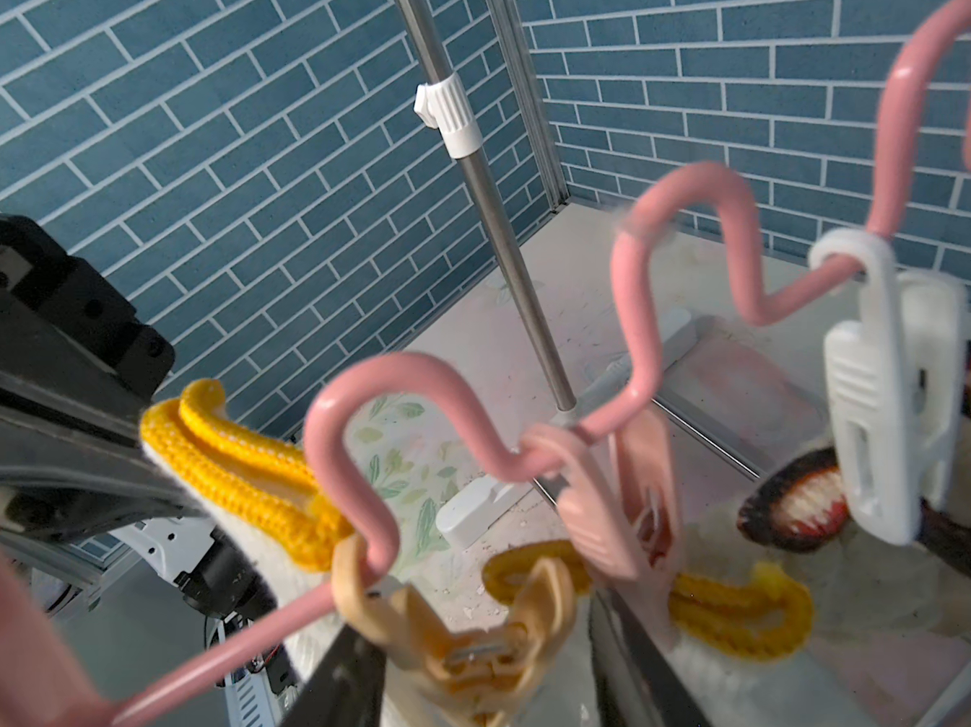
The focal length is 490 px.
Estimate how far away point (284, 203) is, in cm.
72.3
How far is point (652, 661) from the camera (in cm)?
7.3
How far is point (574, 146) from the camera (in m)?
0.899
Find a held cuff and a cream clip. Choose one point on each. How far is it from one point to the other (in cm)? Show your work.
Held cuff: at (240, 461), depth ≈ 10.8 cm
Cream clip: at (450, 647), depth ≈ 8.2 cm
Gap across the image ≈ 5.3 cm
Depth gap = 10.8 - 8.2 = 2.6 cm
Distance = √(gap across the image² + depth gap²) = √(5.3² + 2.6²) = 5.9 cm
